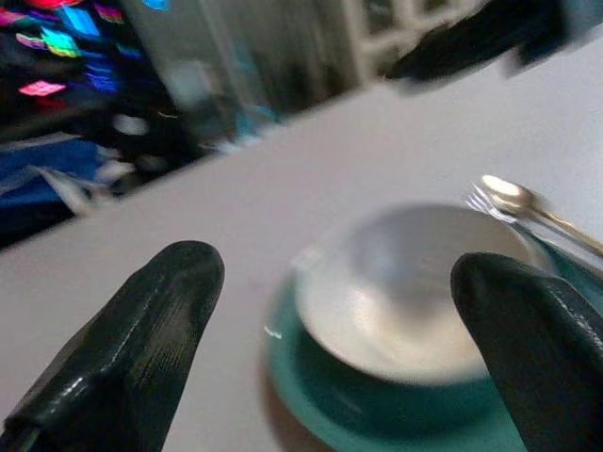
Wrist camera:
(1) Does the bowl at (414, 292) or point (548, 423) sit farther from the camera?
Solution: The bowl at (414, 292)
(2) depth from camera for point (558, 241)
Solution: 31.3 cm
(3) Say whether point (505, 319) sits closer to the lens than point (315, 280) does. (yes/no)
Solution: Yes
